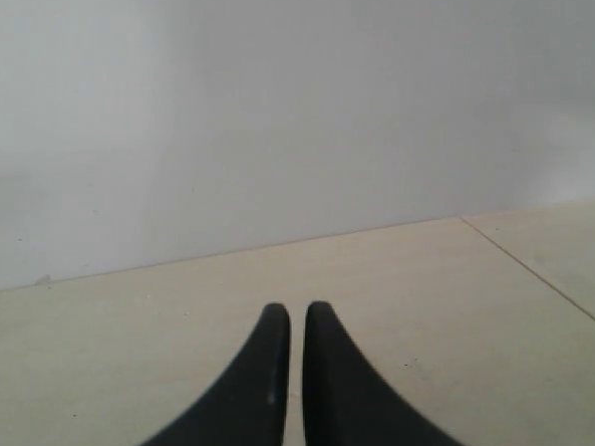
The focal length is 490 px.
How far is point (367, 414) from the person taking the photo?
0.245ft

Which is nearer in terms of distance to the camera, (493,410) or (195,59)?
(493,410)

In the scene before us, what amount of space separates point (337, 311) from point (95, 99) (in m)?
0.368

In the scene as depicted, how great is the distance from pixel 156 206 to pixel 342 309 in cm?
28.3

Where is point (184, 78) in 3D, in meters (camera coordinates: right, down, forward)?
(-0.133, -0.170, 0.580)

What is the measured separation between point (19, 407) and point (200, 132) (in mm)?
344

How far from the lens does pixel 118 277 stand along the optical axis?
2.183 ft

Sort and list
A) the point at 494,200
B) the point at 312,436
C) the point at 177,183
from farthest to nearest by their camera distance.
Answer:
the point at 494,200 → the point at 177,183 → the point at 312,436

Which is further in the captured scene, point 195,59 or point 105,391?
point 195,59

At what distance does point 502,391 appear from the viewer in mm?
405

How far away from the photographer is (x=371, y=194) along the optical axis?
694mm

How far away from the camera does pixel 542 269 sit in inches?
22.74

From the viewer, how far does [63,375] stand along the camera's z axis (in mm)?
482

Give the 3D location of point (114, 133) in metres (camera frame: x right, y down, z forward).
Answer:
(-0.220, -0.108, 0.597)

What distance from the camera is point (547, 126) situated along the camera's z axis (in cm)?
69.0

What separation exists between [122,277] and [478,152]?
0.515m

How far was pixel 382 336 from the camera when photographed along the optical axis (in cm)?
48.9

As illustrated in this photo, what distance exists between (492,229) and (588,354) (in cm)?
27.8

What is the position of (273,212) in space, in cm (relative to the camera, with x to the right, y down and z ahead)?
(-3.3, -1.5, 68.1)

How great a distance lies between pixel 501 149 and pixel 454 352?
1.170 ft

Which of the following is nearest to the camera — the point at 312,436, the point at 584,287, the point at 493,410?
the point at 312,436

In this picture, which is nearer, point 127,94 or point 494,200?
point 127,94

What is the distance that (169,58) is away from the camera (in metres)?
0.568
